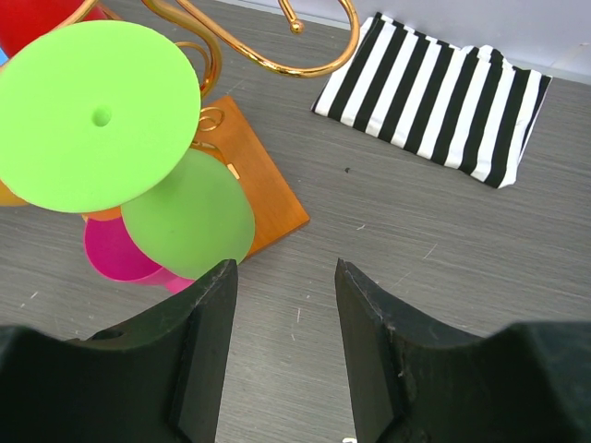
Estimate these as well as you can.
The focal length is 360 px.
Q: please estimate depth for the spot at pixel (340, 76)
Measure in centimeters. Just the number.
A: 52.3
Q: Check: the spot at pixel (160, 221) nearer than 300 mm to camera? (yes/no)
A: Yes
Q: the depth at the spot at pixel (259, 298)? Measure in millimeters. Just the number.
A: 442
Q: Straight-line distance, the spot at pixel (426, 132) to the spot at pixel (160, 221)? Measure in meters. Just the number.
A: 0.415
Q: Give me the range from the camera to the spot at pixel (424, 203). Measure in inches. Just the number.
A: 18.8
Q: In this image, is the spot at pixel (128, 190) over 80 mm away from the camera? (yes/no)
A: Yes
